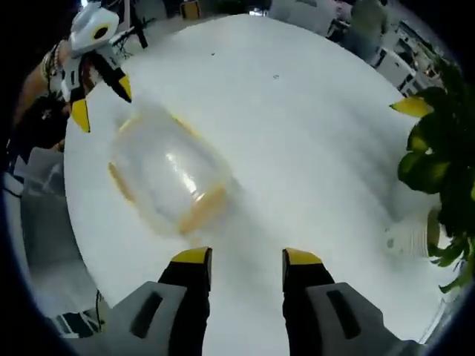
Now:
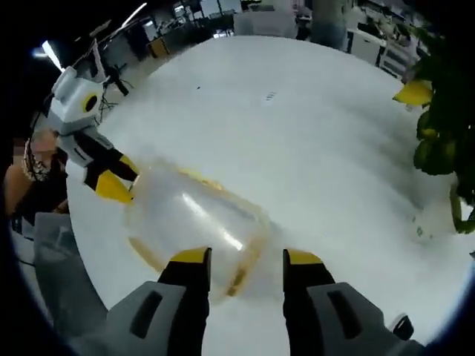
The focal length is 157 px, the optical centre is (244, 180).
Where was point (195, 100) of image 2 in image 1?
[206, 63]
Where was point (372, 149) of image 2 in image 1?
[359, 151]
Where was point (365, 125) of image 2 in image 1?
[360, 129]
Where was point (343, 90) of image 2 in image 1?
[350, 92]
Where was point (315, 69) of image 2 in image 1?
[330, 67]
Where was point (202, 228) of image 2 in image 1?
[174, 170]
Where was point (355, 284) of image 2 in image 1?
hidden
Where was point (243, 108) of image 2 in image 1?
[247, 79]
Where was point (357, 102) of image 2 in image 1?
[360, 107]
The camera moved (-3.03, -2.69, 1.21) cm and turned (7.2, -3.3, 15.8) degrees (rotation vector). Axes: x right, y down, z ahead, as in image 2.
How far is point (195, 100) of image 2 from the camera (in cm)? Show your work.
In image 1: (206, 63)
Lens distortion: too large to triangulate
Depth by eye ~ 34.5 cm
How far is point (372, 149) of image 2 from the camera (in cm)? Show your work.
In image 1: (359, 151)
Lens distortion: too large to triangulate
Depth by eye ~ 22.2 cm
